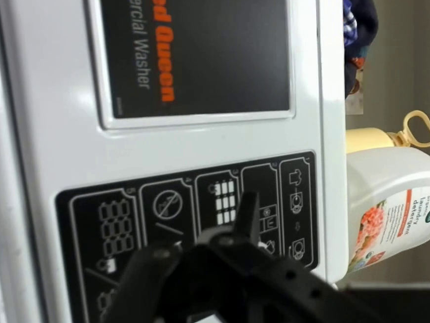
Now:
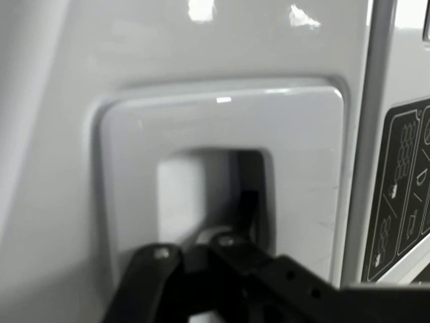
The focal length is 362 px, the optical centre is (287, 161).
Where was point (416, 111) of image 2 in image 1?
[122, 190]
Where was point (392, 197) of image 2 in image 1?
[109, 271]
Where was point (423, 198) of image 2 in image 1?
hidden
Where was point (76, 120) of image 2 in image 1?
out of view
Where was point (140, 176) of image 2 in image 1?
out of view
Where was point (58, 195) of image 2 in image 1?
out of view
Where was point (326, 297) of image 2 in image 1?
on the gripper
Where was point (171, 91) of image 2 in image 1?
out of view
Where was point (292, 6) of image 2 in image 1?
out of view
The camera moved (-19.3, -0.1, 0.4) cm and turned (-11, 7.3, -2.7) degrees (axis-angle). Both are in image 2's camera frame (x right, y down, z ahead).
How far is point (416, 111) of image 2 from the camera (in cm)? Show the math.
In image 1: (122, 190)
Lens distortion: small
With the camera's turn undone = (122, 190) rotated by (11, -7.3, 2.7) degrees = (62, 110)
Disparity in x = 62 - 416 = -354 px
Pixels from centre = 62 - 287 = -225 px
Depth = (focal length * move right - pixels from centre * move ahead) / disparity = (362 * (-19.3) - (-225) * 0.4) / (-354) = (-6986.6 - (-90)) / (-354) = -6896.6 / (-354) = 19.5 cm
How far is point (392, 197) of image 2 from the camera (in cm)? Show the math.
In image 1: (109, 271)
Lens distortion: small
With the camera's turn undone = (109, 271) rotated by (11, -7.3, 2.7) degrees = (52, 194)
Disparity in x = 52 - 392 = -340 px
Pixels from centre = 52 - 287 = -235 px
Depth = (focal length * move right - pixels from centre * move ahead) / disparity = (362 * (-19.3) - (-235) * 0.4) / (-340) = (-6986.6 - (-94)) / (-340) = -6892.6 / (-340) = 20.3 cm
